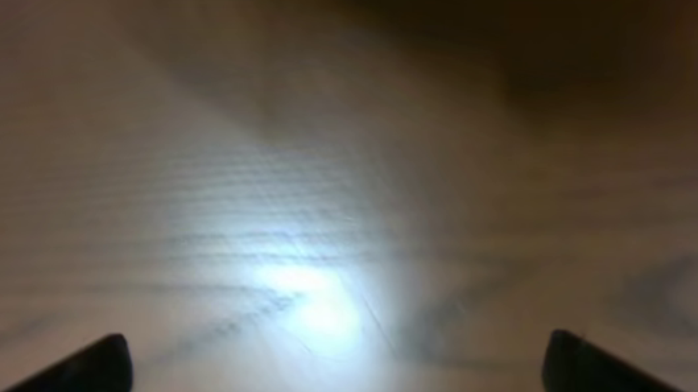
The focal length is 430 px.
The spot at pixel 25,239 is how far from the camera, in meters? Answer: roughly 0.167 m
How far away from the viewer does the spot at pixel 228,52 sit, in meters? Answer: roughly 0.146 m
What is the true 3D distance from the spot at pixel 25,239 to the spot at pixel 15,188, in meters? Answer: roughly 0.022 m
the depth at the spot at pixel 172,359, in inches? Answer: roughly 7.3 in
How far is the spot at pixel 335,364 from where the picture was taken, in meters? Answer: roughly 0.187 m
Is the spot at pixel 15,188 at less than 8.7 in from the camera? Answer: yes
